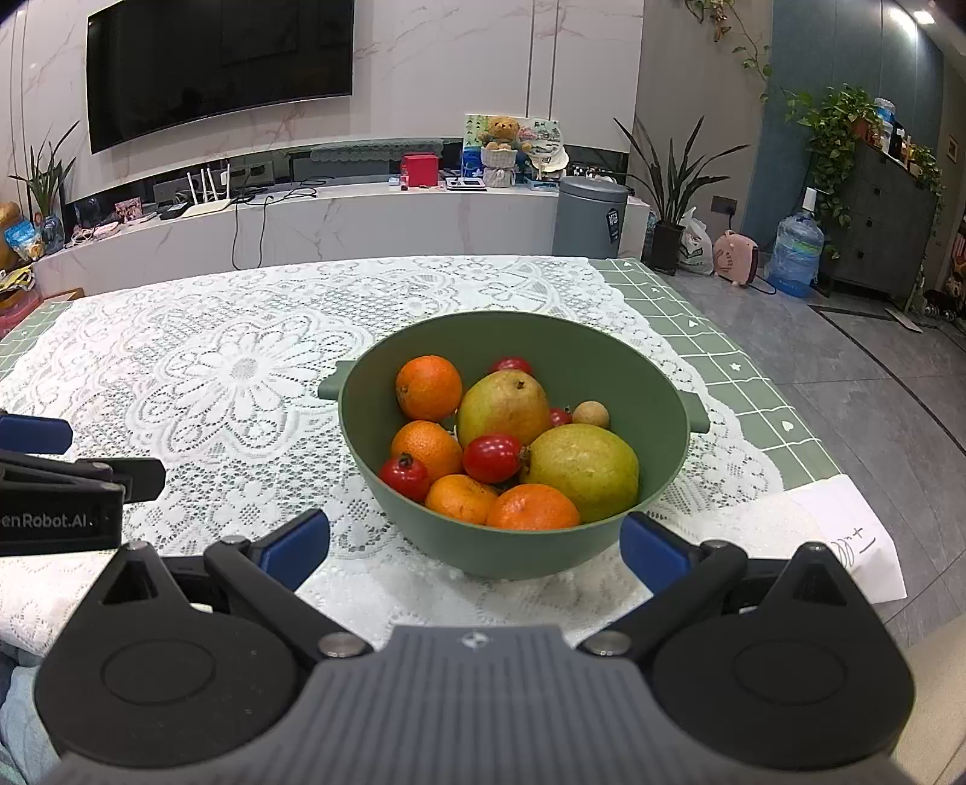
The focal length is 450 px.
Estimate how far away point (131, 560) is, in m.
0.068
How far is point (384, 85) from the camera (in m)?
1.427
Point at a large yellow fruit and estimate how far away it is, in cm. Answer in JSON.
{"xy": [508, 401], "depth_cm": 27.1}
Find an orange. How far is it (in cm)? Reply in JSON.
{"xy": [427, 383], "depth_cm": 27.9}
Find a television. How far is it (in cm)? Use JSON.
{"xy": [279, 50], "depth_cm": 117.8}
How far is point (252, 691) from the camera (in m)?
0.042
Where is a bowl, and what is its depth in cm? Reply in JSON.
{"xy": [578, 363], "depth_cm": 31.9}
